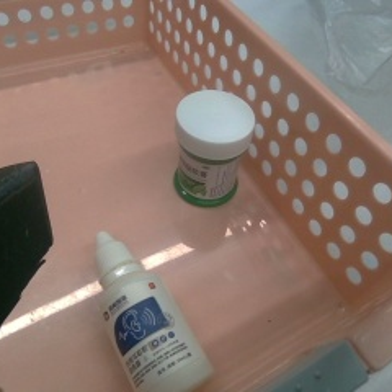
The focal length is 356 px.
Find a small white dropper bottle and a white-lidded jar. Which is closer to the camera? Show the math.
Small white dropper bottle: pixel (147, 325), depth ≈ 13.8 cm
White-lidded jar: pixel (213, 147), depth ≈ 16.9 cm
Comparison: 13.8 < 16.9
Answer: small white dropper bottle
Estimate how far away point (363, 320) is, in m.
0.10
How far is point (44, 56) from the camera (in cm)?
27.1
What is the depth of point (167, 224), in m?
0.20
